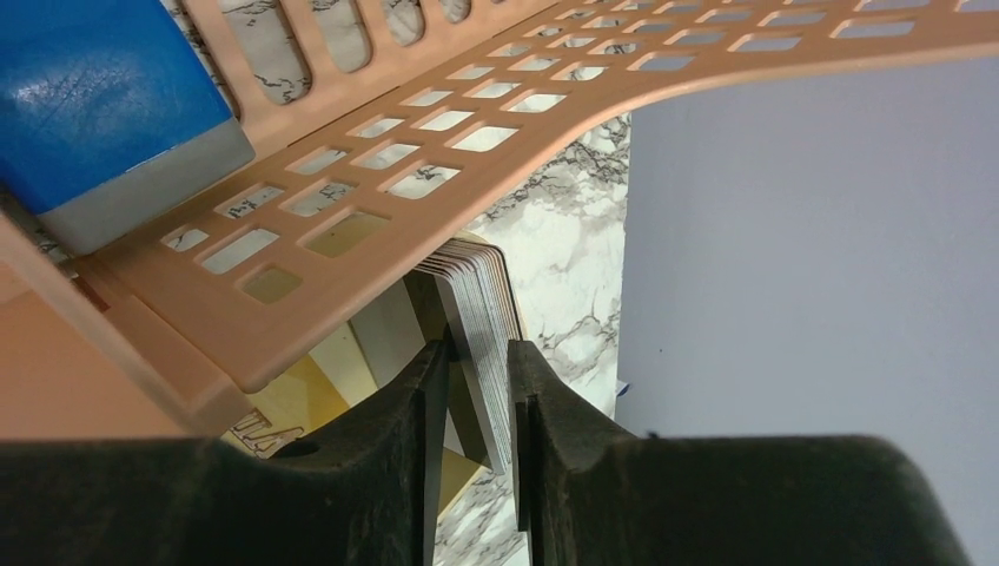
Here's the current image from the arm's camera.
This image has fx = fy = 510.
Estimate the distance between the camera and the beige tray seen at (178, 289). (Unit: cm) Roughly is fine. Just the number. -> 9
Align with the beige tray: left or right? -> left
